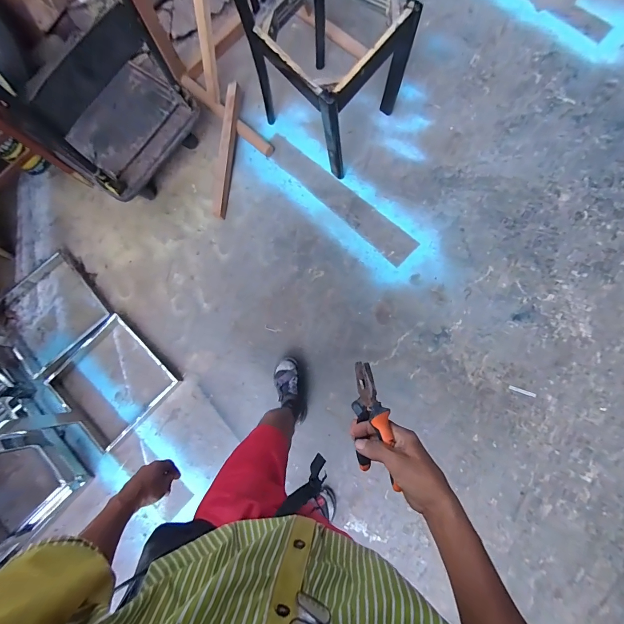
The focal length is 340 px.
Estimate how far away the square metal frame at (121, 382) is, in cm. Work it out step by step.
Opposite edges: (78, 412), (147, 346)
Real size ≈ 37.1 cm
Size in the image = √((147 - 78)² + (412 - 346)²) = 95 px
Depth = focal length · real size / size in the image = 340 · 37.1 / 95 = 132.8 cm
